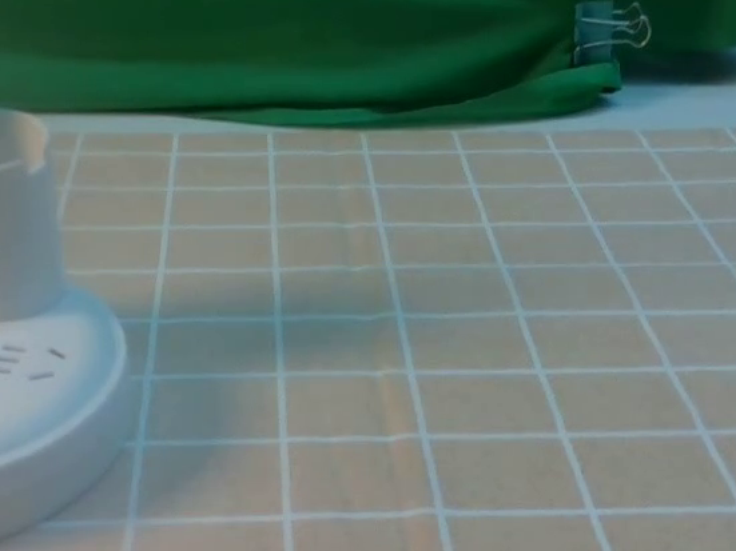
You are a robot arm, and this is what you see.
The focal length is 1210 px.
depth check: the spot at pixel (599, 67) beyond the spot at pixel (361, 324)? Write 1 for yes and 0 for no.
1
What distance separates the spot at pixel (438, 491) from the camera? Give it in m.
0.383
What depth does the camera see the spot at pixel (482, 246) at? Give it in m.
0.527
please estimate depth for the spot at pixel (396, 402)
Give it in m.
0.425
Say the depth of the spot at pixel (621, 364). Give it in m.
0.451
distance camera the spot at pixel (648, 402)
Give it in m.
0.432
Estimate the true distance between the spot at pixel (396, 402) and the spot at pixel (648, 402). Give it in m.
0.090
The spot at pixel (599, 67) is how far from the spot at pixel (621, 364)? Give it in m.
0.254
